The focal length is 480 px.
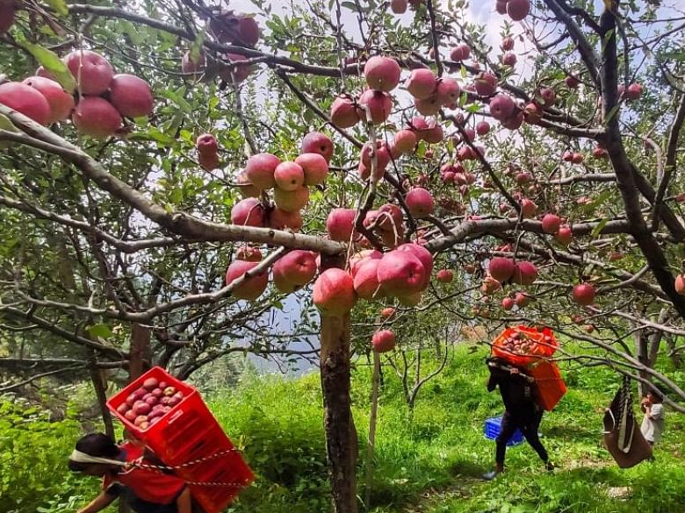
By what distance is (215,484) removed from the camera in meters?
3.37

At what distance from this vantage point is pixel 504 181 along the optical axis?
389cm

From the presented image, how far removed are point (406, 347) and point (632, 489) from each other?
5.51 meters

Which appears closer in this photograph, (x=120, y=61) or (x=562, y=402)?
(x=120, y=61)

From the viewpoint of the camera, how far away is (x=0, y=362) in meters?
3.87

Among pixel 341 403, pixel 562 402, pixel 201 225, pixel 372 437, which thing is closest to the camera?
pixel 201 225

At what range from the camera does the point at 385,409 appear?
895 cm

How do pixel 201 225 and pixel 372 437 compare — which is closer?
pixel 201 225

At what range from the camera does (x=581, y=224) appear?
270cm

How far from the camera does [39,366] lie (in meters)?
4.91

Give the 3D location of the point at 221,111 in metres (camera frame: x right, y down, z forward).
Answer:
(-0.56, -0.71, 2.47)

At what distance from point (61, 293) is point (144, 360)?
126cm

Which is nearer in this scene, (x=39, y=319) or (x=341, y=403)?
(x=341, y=403)

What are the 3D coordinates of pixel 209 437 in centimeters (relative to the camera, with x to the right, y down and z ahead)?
(-83, 118, 343)

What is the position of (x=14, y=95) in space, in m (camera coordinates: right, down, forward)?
(-0.71, -0.36, 1.22)

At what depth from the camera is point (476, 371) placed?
1076cm

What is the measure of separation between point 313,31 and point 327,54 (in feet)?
2.28

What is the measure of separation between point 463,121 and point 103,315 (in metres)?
1.58

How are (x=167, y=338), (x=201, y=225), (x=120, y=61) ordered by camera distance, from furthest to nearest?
1. (x=167, y=338)
2. (x=120, y=61)
3. (x=201, y=225)

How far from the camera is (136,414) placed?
10.8 feet

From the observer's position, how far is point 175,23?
88.9 inches

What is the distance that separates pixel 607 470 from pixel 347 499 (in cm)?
458

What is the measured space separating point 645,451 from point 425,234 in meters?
3.65
